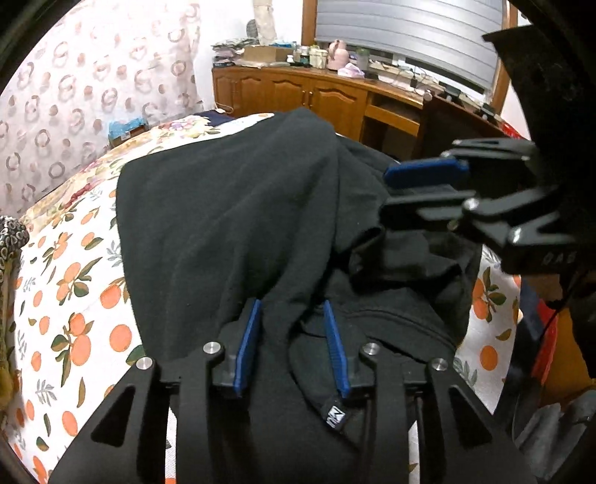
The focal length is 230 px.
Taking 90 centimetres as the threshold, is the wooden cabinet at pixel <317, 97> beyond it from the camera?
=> Yep
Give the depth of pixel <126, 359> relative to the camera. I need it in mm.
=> 117 millimetres.
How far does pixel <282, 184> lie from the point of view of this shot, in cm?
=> Close to 14.9 centimetres.
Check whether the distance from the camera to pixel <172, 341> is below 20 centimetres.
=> Yep
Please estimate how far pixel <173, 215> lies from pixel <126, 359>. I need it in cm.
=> 11.3 centimetres or so.
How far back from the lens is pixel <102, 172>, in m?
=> The camera is 0.737 metres from pixel <102, 172>.
